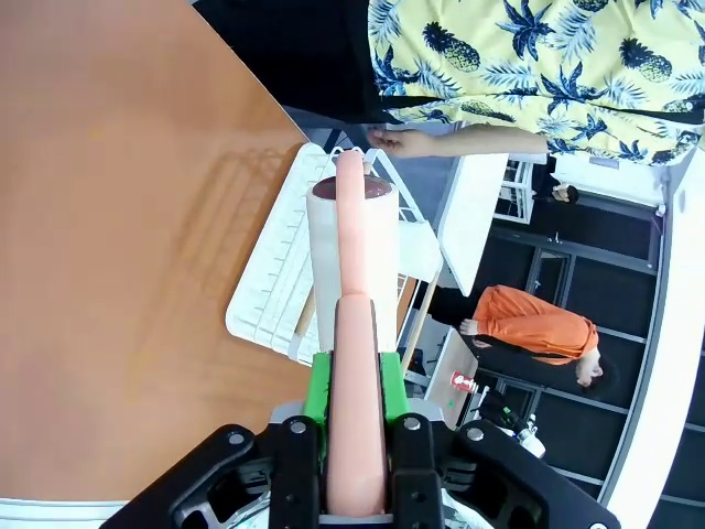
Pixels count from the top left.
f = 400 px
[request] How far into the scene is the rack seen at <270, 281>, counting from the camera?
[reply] I'd estimate 55.3 cm.
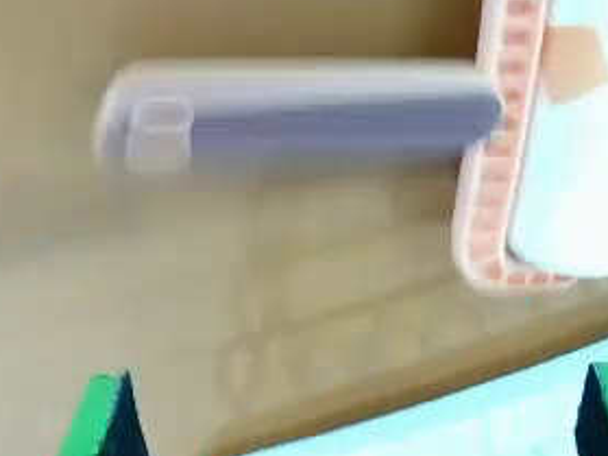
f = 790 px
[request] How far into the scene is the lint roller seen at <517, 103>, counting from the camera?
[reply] I'd estimate 22.7 cm.
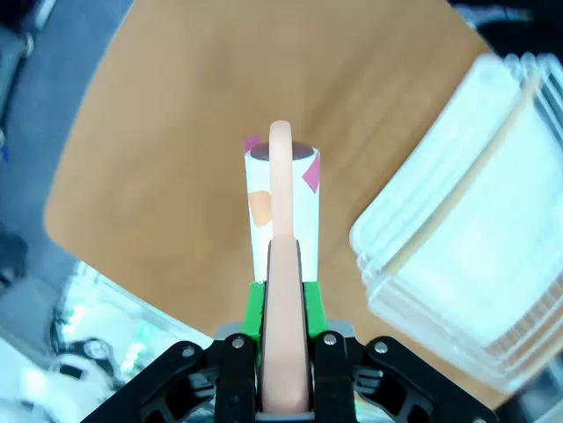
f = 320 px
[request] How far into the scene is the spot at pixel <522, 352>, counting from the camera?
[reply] I'd estimate 54.0 cm.
